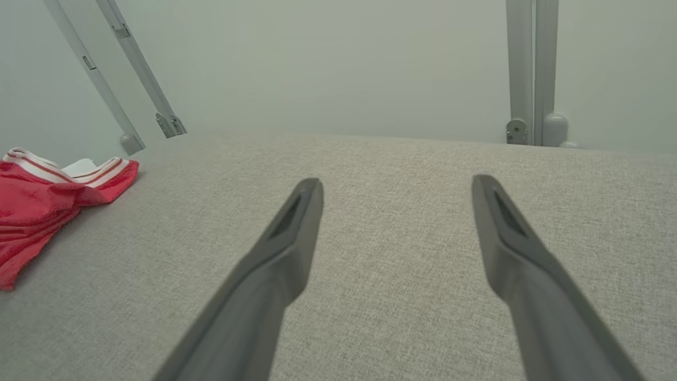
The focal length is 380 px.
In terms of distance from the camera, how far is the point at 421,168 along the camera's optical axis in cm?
35.4

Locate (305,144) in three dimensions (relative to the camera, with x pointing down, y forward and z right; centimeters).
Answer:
(-5.6, 46.6, -3.9)

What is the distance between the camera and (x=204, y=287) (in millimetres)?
300

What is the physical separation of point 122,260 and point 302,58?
1.808 feet

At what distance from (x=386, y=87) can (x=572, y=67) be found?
327 millimetres

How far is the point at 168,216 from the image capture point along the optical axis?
401mm

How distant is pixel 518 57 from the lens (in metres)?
0.561

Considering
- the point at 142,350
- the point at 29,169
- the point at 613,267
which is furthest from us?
the point at 29,169

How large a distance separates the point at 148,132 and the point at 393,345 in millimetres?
1122

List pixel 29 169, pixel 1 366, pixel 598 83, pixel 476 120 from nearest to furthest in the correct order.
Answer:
pixel 1 366 → pixel 29 169 → pixel 598 83 → pixel 476 120

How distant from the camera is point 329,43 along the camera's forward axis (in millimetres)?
725

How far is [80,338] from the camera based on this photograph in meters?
0.300

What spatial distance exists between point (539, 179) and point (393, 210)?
0.125 metres

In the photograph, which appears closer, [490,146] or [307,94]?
[490,146]

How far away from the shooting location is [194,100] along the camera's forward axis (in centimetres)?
106.5

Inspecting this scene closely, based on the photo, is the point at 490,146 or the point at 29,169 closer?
the point at 490,146

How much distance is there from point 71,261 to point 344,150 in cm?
28.4

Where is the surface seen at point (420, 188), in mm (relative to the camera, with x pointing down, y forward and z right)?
(-1, 323, 71)

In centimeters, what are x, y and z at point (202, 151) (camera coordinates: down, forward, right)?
(-5.4, 53.6, -18.4)

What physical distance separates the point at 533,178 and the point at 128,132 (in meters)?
1.087

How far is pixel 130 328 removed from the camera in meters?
0.291

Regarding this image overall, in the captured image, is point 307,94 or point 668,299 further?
point 307,94

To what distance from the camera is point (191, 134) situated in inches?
24.26
